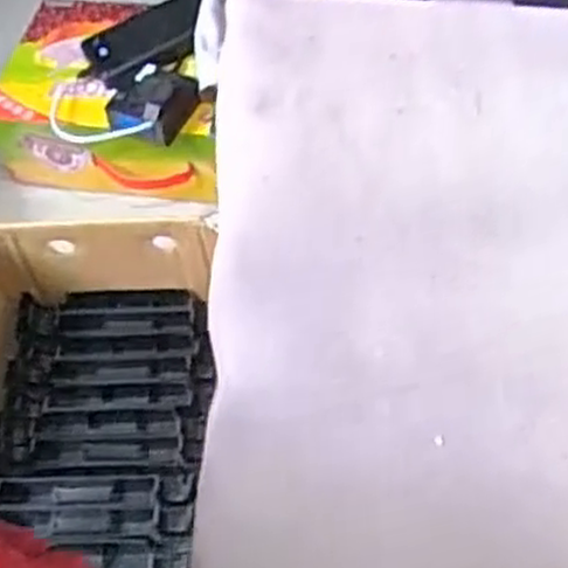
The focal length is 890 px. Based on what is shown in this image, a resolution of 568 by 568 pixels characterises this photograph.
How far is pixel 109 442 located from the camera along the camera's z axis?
77.8 centimetres

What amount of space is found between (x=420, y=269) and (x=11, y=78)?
86.2 centimetres

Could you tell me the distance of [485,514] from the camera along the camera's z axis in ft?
0.824

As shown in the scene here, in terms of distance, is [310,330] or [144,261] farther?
[144,261]

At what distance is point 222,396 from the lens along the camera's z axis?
28.0 cm

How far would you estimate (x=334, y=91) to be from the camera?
1.159ft

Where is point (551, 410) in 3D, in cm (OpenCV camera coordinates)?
(8.0, 3.8, 26.5)

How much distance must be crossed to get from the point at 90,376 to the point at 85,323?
0.062 m

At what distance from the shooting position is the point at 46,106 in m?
1.029

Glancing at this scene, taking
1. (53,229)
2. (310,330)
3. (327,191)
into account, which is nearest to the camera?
(310,330)

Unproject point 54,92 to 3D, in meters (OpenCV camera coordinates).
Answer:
(-0.272, -0.227, 1.053)

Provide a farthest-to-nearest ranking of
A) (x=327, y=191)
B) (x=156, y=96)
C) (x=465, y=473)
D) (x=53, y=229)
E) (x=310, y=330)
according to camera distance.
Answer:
(x=156, y=96), (x=53, y=229), (x=327, y=191), (x=310, y=330), (x=465, y=473)

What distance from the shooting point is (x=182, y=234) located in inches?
31.37

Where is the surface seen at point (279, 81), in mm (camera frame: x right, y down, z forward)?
(-2, -83, 361)

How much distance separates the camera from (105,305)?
86.1 cm

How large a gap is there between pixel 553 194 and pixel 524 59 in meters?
0.077

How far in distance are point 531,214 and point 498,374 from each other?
6.2 centimetres

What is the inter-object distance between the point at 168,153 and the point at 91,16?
260 mm

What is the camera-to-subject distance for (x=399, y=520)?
253 millimetres

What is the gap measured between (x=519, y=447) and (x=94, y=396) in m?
0.594

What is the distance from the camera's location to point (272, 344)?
0.939 ft

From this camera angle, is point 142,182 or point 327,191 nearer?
point 327,191

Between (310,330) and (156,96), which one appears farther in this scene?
(156,96)
